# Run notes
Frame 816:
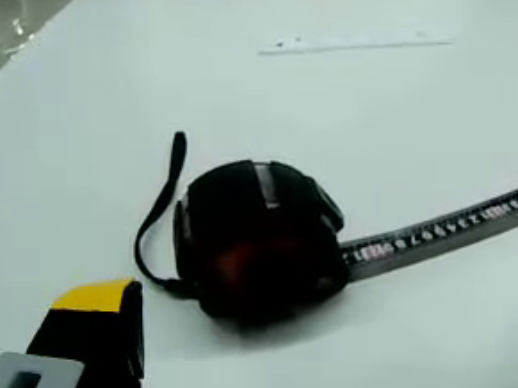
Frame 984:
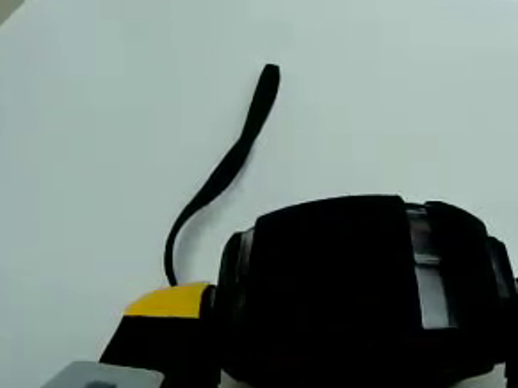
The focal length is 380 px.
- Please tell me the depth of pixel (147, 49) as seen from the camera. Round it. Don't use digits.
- Eleven inches.
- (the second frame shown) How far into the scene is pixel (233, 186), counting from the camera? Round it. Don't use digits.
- Eight inches.
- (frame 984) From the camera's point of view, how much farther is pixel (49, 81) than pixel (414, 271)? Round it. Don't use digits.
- Eight inches.
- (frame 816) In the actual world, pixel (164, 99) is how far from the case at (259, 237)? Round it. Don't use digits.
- Twelve inches.
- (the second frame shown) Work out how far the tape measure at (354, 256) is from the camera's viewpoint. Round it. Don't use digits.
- Three inches.
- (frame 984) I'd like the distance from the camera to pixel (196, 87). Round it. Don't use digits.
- Ten inches.
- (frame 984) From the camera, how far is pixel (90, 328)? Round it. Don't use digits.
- Seven inches.
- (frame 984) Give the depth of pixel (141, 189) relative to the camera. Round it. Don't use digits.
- Eight inches.
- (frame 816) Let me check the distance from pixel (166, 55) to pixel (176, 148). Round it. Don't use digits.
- Nine inches.
